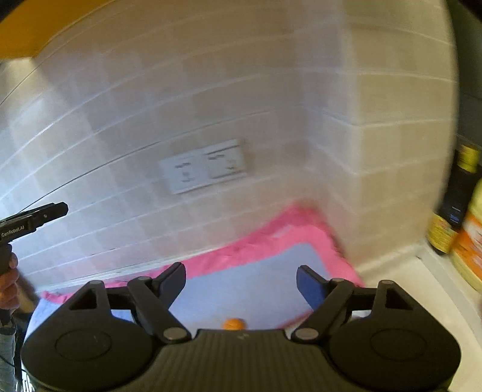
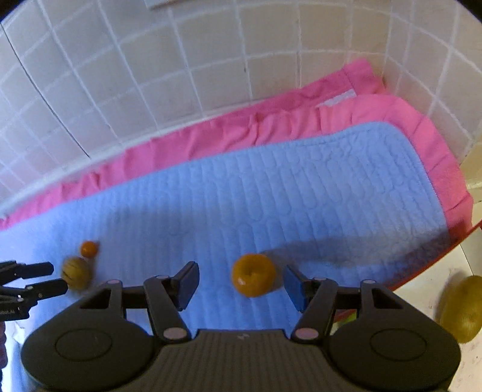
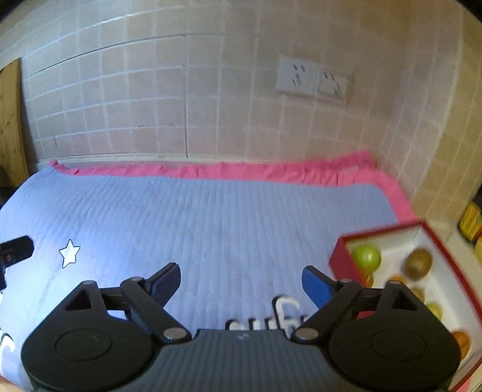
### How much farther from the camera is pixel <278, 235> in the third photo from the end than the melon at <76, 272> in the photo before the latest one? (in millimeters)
348 millimeters

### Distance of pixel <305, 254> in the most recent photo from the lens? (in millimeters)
373 millimeters

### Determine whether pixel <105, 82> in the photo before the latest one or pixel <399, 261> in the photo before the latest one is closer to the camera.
pixel <399, 261> in the photo before the latest one

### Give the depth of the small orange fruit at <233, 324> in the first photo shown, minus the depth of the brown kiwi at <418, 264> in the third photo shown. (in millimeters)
106 millimeters

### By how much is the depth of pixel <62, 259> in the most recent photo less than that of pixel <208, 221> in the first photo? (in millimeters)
253 millimeters

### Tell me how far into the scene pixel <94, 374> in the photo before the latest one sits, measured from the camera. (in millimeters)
34 millimeters

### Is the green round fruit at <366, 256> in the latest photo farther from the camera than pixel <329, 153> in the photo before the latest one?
yes

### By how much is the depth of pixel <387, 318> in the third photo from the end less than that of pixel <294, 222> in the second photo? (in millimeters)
176 millimeters

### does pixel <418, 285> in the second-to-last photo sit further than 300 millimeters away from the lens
no

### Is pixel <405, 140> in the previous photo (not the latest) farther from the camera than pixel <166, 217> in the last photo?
no

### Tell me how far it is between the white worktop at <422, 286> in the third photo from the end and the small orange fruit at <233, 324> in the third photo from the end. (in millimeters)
439 millimeters

